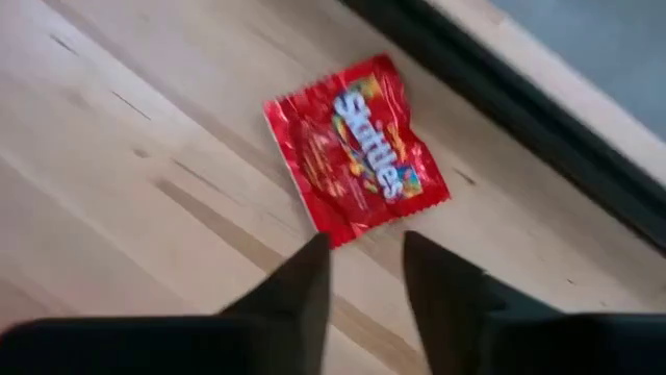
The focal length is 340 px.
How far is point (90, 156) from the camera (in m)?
0.19
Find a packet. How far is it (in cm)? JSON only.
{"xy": [354, 146], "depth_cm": 17.3}
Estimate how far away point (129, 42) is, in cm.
18.2
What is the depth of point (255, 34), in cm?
17.8
